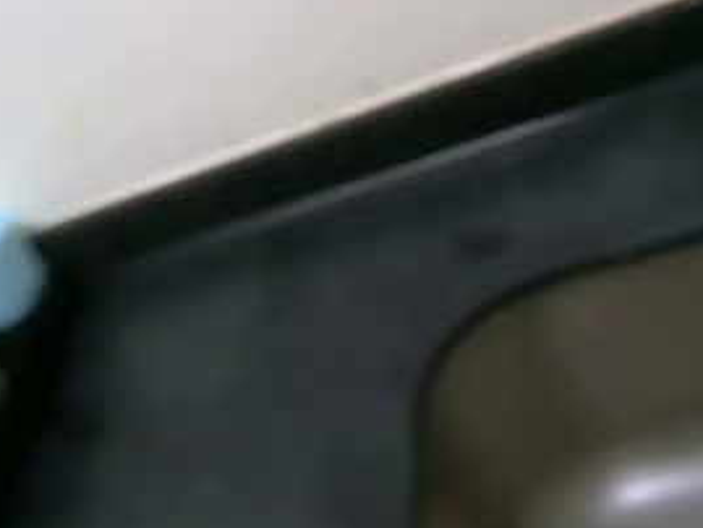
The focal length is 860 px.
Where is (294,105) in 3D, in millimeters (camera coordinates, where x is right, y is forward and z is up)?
(-36, 541, 100)

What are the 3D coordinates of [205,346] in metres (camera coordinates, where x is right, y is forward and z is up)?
(-0.085, 0.503, -0.048)

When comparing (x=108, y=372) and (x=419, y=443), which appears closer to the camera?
(x=419, y=443)

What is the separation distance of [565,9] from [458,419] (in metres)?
0.247

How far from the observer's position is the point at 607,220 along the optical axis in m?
0.437

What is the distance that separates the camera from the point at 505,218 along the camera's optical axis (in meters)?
0.471

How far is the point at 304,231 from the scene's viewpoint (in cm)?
54.1

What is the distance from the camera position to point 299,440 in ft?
1.386

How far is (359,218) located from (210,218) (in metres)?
0.111

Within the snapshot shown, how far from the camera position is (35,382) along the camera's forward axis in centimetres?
53.1

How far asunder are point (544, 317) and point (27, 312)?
1.064 ft

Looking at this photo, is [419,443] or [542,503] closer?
[419,443]

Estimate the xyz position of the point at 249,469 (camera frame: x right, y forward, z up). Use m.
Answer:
(-0.050, 0.423, -0.101)

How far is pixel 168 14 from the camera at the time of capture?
1.672 feet

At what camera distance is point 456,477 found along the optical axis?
0.430 m

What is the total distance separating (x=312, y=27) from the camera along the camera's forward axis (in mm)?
510

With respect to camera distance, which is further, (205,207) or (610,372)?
(205,207)

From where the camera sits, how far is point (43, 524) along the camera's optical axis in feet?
1.506

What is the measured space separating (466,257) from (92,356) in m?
0.247

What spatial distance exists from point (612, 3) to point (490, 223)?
0.151m

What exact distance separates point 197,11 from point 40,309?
0.711 ft
